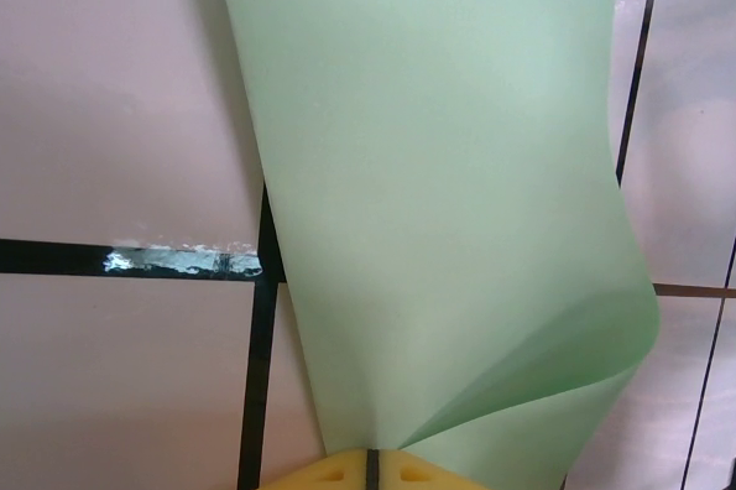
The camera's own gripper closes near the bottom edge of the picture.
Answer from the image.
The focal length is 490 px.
- TCP correction for the pale green paper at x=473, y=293: 2.1cm right, 2.8cm up
- gripper advance to level with the pale green paper: 2.2cm
